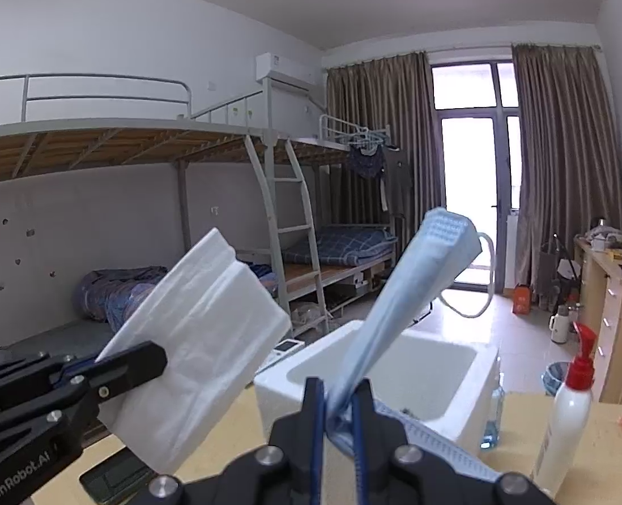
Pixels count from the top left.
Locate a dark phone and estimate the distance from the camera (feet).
[115, 476], 1.0 feet

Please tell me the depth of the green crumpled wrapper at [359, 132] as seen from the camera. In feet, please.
Not visible

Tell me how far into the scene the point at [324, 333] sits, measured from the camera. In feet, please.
7.5

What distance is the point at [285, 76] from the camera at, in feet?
11.0

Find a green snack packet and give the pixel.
Not found

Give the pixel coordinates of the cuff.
Cuff not visible

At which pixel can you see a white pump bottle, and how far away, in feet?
[571, 422], 0.7 feet

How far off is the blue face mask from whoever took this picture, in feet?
0.4

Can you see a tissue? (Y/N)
Y

